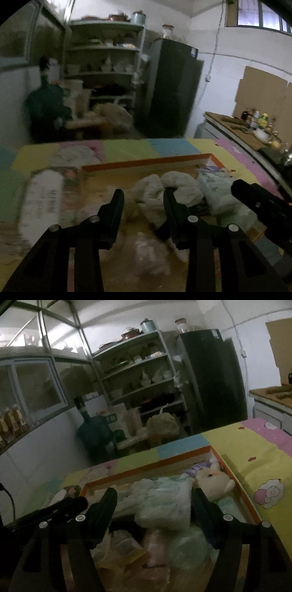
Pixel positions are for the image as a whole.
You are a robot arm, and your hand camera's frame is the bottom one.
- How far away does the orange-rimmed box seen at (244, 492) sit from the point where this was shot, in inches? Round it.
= 5
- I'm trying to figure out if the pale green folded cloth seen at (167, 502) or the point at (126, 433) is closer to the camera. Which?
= pale green folded cloth seen at (167, 502)
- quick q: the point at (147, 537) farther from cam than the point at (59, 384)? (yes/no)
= no
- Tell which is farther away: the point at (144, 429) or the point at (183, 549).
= point at (144, 429)
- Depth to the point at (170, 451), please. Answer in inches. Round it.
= 14
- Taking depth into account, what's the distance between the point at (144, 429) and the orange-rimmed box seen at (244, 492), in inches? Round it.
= 46
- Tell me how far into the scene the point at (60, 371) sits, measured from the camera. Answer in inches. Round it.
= 43
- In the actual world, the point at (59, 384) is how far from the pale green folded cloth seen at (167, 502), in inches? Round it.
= 54
